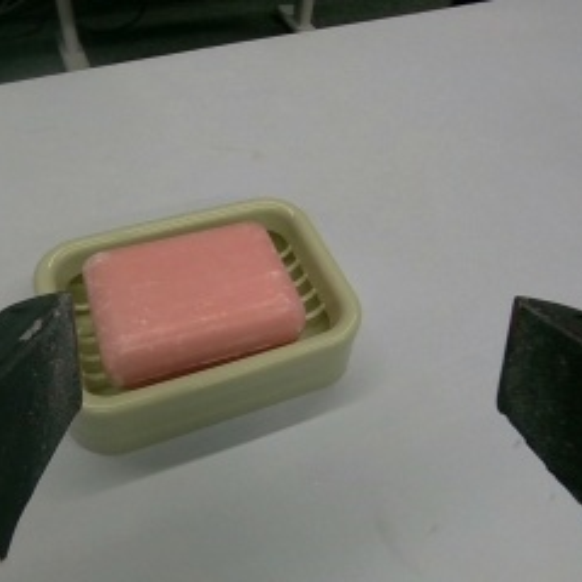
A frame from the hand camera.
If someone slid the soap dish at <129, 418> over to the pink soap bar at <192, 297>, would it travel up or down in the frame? Up.
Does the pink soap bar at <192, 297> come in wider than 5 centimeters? Yes.
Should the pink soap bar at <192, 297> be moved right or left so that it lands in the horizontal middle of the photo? Right.
